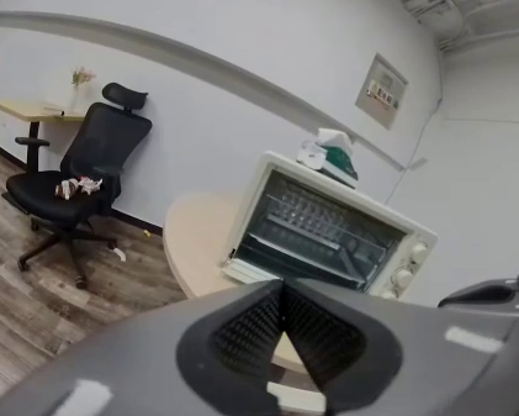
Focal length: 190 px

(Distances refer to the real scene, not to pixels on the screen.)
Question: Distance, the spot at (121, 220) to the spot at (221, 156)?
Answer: They're about 102.2 cm apart.

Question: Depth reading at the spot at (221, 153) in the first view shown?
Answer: 132.6 cm from the camera.

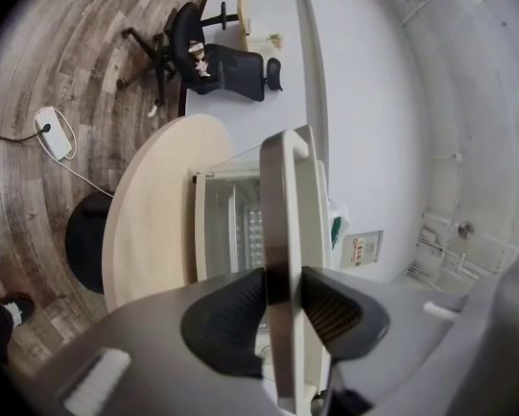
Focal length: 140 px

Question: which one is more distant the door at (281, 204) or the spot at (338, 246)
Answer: It's the spot at (338, 246).

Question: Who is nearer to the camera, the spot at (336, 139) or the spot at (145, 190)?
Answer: the spot at (145, 190)

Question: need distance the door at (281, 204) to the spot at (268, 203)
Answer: That's roughly 1.0 cm.

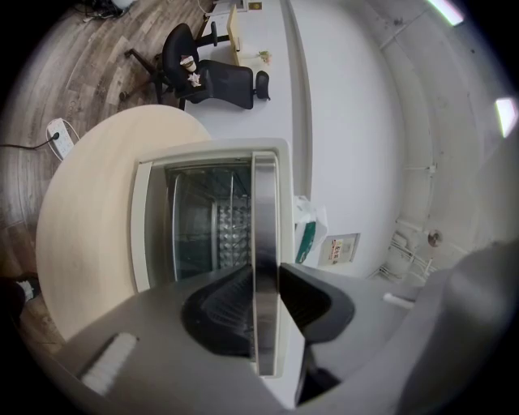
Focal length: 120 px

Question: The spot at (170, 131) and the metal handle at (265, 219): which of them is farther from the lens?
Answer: The spot at (170, 131) is farther.

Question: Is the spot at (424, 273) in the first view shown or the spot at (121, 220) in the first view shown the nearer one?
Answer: The spot at (424, 273) in the first view shown is nearer the lens.

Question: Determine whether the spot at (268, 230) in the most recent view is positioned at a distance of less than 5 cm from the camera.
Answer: No

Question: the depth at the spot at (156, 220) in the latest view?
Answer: 18.2 cm, roughly.

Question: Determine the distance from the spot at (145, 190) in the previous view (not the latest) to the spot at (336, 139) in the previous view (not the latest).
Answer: It's about 136.1 cm.

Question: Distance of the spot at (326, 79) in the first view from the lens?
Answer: Somewhere near 110.5 cm.

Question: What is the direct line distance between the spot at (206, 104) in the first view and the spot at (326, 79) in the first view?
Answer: Approximately 88.3 cm.

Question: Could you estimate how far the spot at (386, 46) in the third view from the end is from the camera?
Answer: Roughly 102.7 cm from the viewpoint.

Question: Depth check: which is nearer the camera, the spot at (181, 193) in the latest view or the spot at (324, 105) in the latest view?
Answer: the spot at (181, 193) in the latest view

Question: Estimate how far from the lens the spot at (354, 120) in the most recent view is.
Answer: I'd estimate 94.7 cm.

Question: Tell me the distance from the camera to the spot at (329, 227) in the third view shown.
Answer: 122.1 cm.

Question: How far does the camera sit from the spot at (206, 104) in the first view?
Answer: 118.5 cm from the camera.

